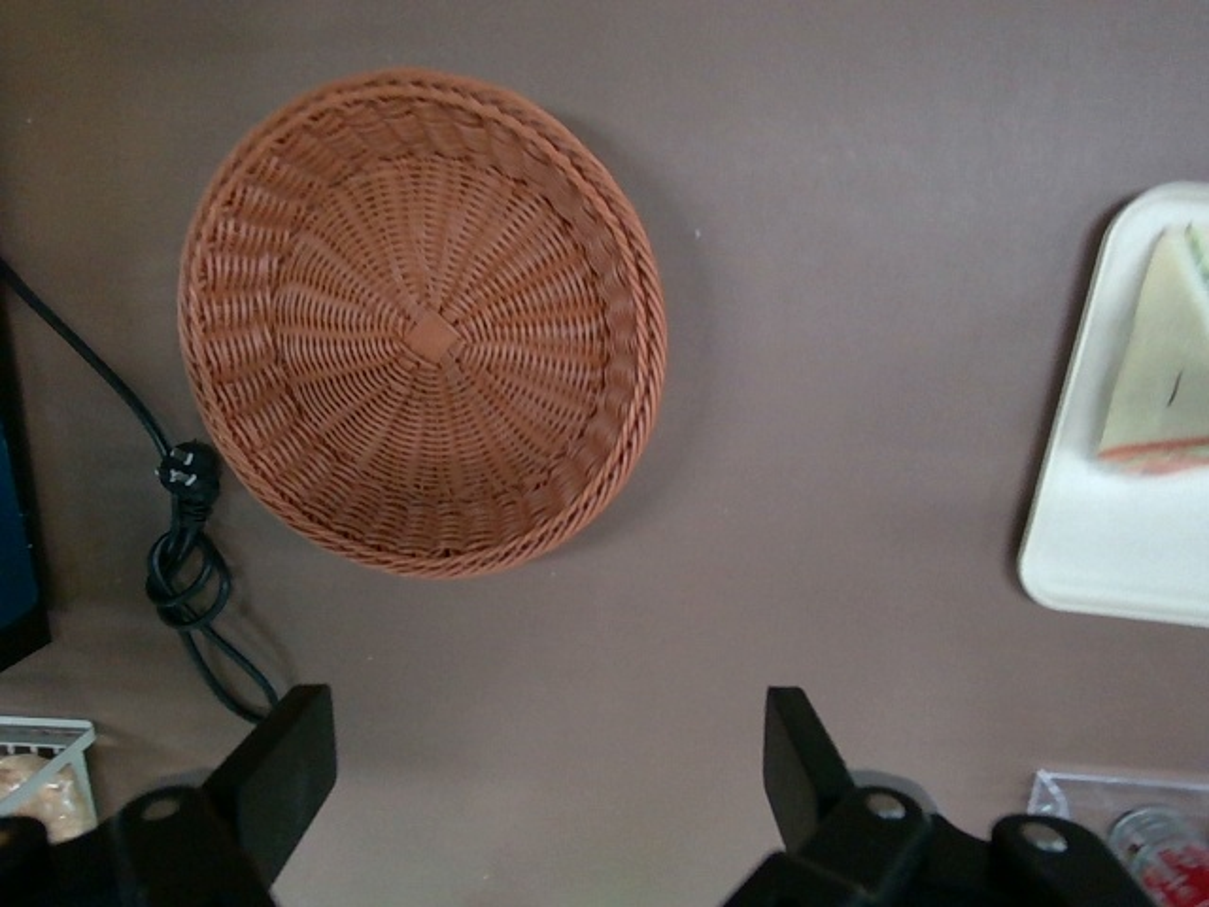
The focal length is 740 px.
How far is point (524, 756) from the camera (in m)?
0.563
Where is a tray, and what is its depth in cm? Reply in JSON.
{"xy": [1134, 548], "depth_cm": 47.7}
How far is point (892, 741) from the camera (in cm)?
53.4
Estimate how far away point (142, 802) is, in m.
0.106
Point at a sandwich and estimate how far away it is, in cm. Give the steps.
Position in the image: (1162, 361)
Opposite edges: (1153, 250), (1153, 471)
Size in the image = 471 − 250 = 221 px
Physical size ≈ 13.6 cm
Depth = focal length × physical size / size in the image = 740 × 13.6 / 221 = 45.5 cm
